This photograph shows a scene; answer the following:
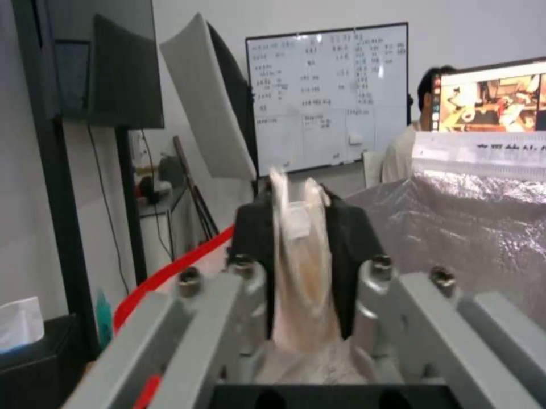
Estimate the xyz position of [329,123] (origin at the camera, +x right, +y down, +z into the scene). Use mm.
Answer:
(567, -613, 2797)

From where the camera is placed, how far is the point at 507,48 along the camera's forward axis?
288.8 cm

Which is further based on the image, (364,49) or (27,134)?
(364,49)

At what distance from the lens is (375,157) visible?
6.776ft

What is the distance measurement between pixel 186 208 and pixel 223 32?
1.275 m

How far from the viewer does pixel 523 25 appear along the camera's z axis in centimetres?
286.7

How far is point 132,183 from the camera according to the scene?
4.160ft

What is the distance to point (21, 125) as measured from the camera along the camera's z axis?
70.0 centimetres

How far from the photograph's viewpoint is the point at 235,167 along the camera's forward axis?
175.2cm

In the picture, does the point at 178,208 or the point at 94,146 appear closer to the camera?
the point at 94,146

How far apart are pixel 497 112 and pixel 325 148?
5.951 ft

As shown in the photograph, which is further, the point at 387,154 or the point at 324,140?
the point at 324,140

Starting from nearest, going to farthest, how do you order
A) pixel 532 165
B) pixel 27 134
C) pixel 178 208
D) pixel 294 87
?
1. pixel 532 165
2. pixel 27 134
3. pixel 178 208
4. pixel 294 87

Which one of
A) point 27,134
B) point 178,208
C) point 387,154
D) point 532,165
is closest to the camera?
point 532,165

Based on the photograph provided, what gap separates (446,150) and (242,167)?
144.6 centimetres

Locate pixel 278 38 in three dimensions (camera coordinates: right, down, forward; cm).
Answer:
(5.6, -115.7, 258.3)

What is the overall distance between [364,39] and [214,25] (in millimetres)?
1442

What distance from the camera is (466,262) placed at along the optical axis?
0.877ft

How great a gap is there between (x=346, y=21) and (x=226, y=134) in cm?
177.7

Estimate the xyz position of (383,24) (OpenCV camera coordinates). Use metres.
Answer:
(1.094, -1.336, 2.727)

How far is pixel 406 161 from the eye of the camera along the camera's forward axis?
1.719 m

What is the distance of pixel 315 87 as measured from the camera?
271.0 cm

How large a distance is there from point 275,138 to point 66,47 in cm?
216.2
